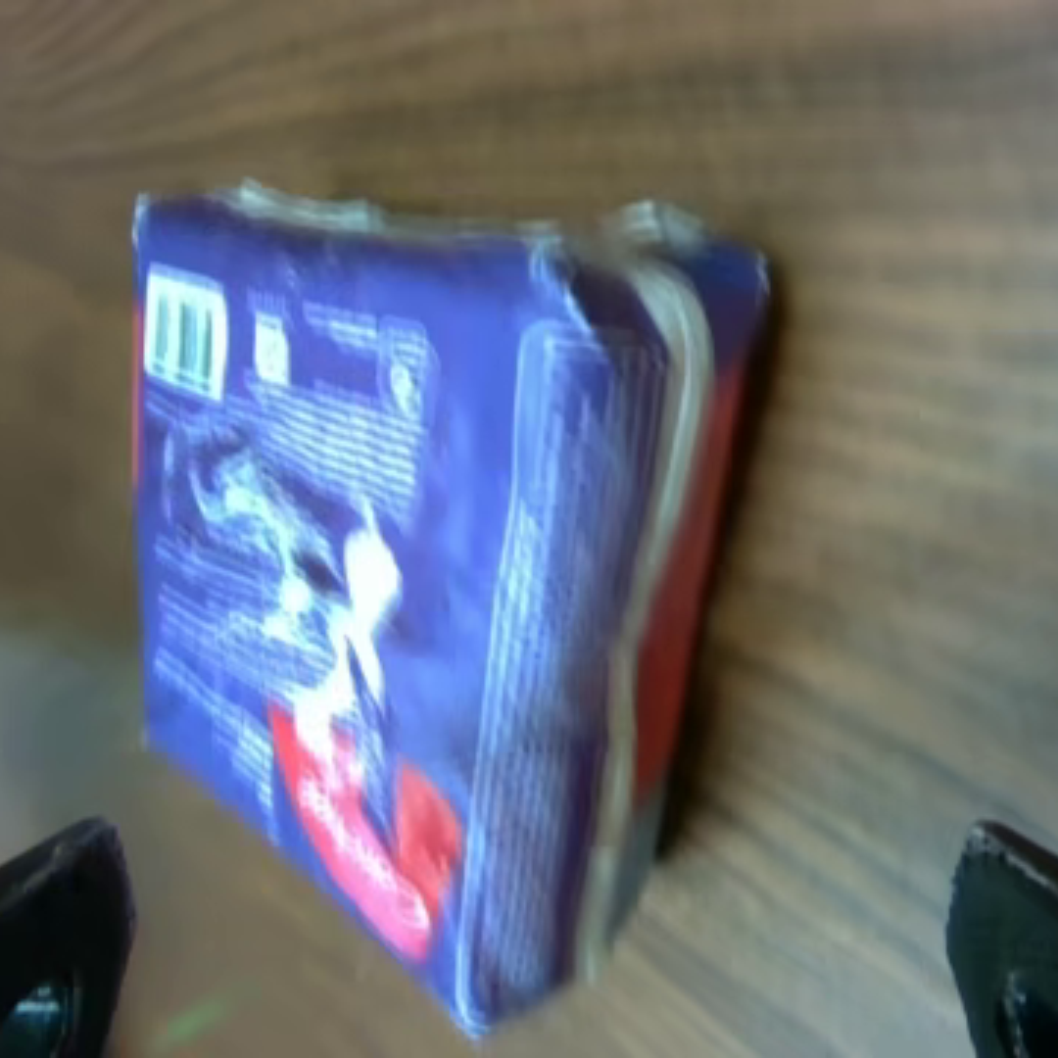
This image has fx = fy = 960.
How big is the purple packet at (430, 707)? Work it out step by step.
Actual size ~ 12.1 cm
Edge pixels: (418, 974), (452, 229)
Apparent size = sqrt((452 - 418)**2 + (974 - 229)**2) = 746 px
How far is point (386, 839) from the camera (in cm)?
16.0
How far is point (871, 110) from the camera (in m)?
0.14
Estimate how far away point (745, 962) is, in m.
0.18
